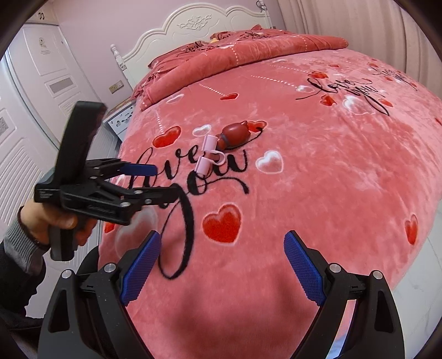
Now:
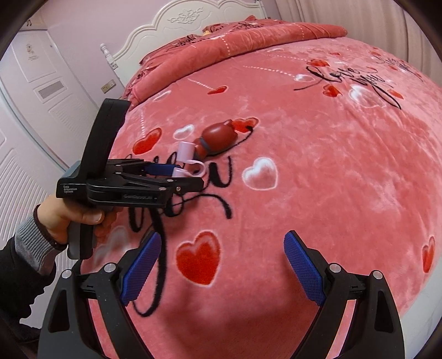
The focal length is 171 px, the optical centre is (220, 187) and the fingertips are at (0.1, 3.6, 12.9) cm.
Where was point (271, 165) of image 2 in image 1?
[277, 156]
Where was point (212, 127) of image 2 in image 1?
[231, 125]
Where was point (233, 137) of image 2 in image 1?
[247, 135]
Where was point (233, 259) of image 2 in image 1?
[252, 222]
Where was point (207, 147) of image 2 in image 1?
[227, 142]
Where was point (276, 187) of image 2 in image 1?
[282, 172]
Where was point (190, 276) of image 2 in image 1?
[215, 238]
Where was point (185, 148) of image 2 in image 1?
[210, 140]
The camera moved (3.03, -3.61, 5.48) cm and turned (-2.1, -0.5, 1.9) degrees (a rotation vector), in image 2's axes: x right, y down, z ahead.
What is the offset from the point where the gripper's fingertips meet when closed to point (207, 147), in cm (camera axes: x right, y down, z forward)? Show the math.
Match in image 1: (227, 142)
Lens distortion: small
With the camera's turn undone = (227, 142) rotated by (2.1, 0.5, -1.9) degrees = (227, 135)
Parallax in x = 227 − 207 = 20 px
Pixels from centre = 227 − 220 = 7 px
Depth = (focal length × move right − pixels from centre × move ahead) ÷ parallax = (171 × 3.03 − 7 × 5.48) ÷ 20 = (518.13 − 38.36) ÷ 20 = 479.77 ÷ 20 = 24.0 cm
Right of the camera = (x − centre x) × depth ÷ focal length = (207 − 220) × 24.0 ÷ 171 = -1.8 cm
Down from the camera = (y − centre y) × depth ÷ focal length = (147 − 187) × 24.0 ÷ 171 = -5.6 cm
From the fingertips = (right, down, depth) − fingertips = (-1.8, -5.6, 24.0) − (0.1, 3.6, 12.9) = (-1.9, -9.2, 11.1) cm
If I closed now, would that point be between the fingertips? no
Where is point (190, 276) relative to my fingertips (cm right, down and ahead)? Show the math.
Match in image 1: (215, 238)
Lens distortion: too large to triangulate
Depth by eye ≈ 16.1 cm
Right of the camera ≈ -3.2 cm
Down from the camera ≈ 9.4 cm
From the fingertips = (right, down, depth) − fingertips = (-3.2, 9.4, 16.1) − (0.1, 3.6, 12.9) = (-3.3, 5.8, 3.2) cm
If I closed now, would that point be between the fingertips? no
